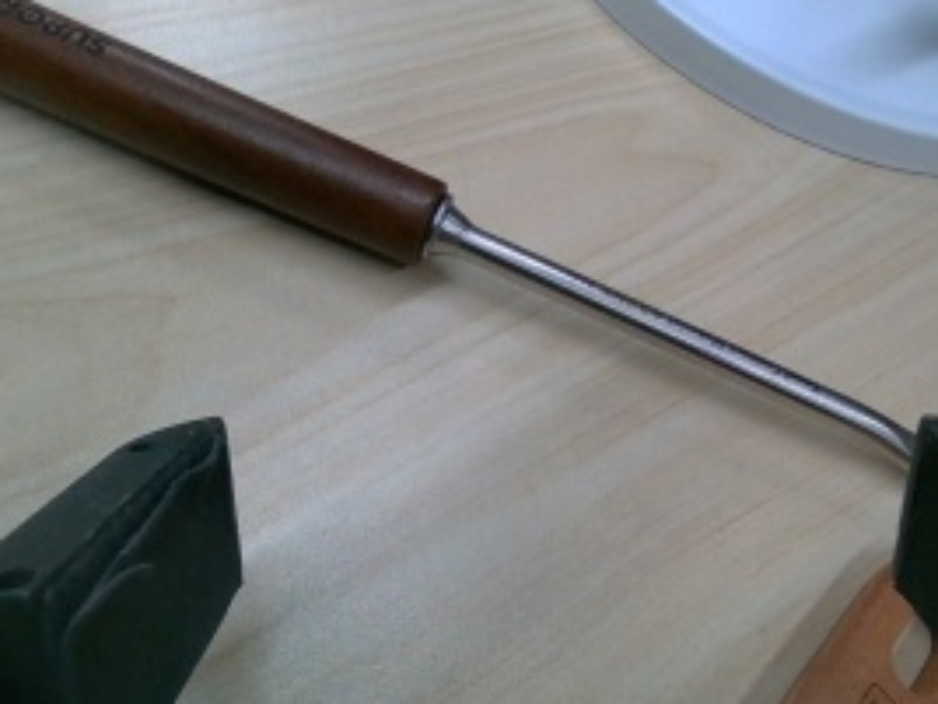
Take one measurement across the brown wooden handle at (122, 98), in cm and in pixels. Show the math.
Real size ≈ 1.8 cm
Edges: (106, 136), (144, 49)
Size in the image = sqrt((144 - 106)^2 + (136 - 49)^2) = 95 px
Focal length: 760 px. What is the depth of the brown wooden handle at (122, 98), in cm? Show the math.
Distance = focal length * real size / size in the image = 760 * 1.8 / 95 = 14.4 cm
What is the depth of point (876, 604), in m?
0.139
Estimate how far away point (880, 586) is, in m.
0.141
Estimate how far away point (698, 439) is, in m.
0.154
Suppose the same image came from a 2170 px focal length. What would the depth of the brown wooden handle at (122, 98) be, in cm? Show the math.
Distance = focal length * real size / size in the image = 2170 * 1.8 / 95 = 41.1 cm
